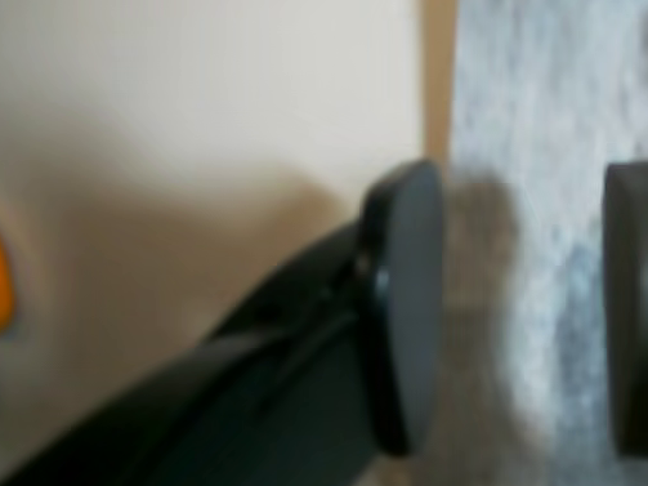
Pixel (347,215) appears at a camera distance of 21.0 cm.
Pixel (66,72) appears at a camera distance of 27.2 cm.
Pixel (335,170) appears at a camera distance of 21.1 cm.
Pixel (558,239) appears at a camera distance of 16.9 cm.
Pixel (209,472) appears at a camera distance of 7.1 cm.
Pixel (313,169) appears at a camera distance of 21.6 cm.
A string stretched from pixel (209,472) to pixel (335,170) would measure 14.7 cm.
